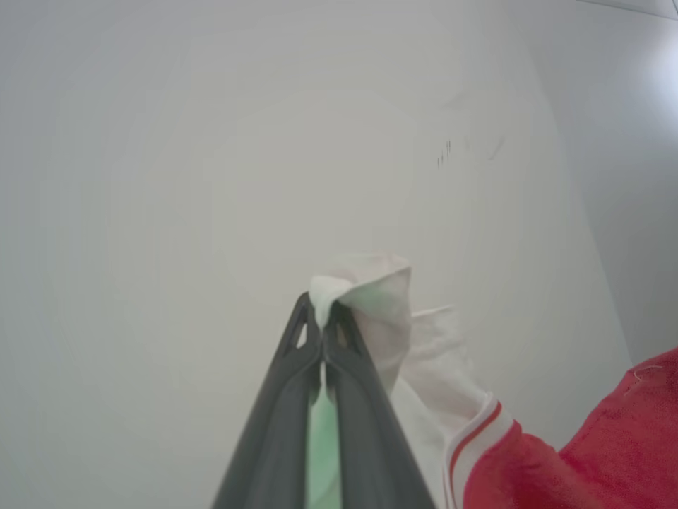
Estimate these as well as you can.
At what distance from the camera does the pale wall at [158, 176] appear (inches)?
I'd estimate 14.2 inches.
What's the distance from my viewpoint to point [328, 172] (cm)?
44.0 centimeters.
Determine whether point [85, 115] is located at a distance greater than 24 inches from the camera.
No
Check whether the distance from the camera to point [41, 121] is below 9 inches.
No
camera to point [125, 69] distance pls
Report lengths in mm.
Depth: 372 millimeters.
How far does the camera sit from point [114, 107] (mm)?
Estimated at 359 millimeters.
